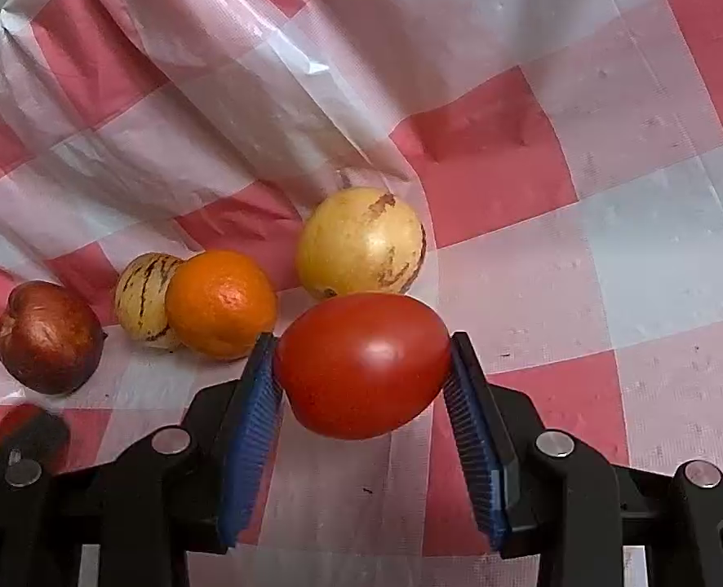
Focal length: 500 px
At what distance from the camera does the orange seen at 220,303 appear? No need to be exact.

179 millimeters.

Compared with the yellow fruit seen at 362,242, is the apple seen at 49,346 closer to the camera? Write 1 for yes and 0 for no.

0

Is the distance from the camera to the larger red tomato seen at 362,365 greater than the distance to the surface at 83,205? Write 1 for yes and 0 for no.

0

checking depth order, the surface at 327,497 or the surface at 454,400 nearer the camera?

The surface at 454,400.

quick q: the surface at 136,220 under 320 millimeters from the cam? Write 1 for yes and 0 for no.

1

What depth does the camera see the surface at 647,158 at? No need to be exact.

141 millimeters.

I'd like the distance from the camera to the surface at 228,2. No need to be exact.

129 millimeters.

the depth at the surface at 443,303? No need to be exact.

173 millimeters.

